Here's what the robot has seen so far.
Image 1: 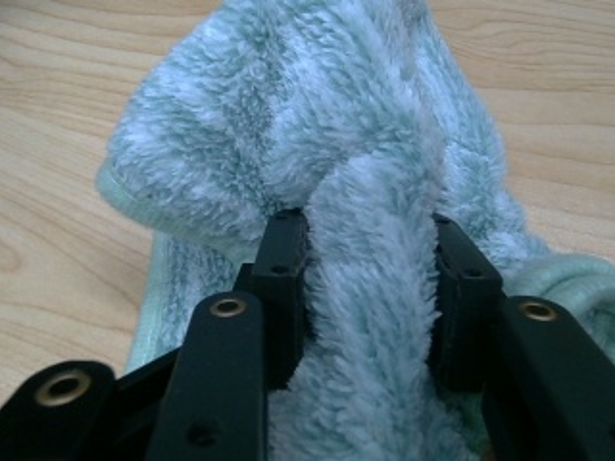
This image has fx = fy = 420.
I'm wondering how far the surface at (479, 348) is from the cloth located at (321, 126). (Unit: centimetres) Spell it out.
five centimetres
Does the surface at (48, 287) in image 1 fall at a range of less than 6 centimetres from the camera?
nope
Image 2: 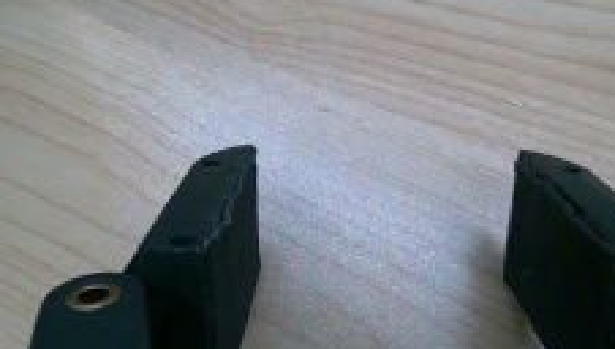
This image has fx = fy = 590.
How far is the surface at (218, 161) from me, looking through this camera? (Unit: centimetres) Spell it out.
nine centimetres
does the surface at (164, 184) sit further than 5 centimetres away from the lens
yep
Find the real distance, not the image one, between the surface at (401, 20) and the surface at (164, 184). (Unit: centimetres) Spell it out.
seven centimetres
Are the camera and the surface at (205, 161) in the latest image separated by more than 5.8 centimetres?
yep
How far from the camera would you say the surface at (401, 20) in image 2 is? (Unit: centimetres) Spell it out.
fourteen centimetres
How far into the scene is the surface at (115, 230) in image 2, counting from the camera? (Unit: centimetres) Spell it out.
eleven centimetres
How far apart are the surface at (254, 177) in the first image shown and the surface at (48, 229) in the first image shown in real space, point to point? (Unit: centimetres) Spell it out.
eight centimetres
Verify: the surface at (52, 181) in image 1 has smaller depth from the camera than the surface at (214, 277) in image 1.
nope
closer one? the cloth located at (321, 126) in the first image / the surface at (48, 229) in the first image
the cloth located at (321, 126) in the first image
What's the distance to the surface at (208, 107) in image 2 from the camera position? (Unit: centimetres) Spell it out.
thirteen centimetres
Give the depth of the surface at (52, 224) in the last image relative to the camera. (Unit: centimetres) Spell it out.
eleven centimetres
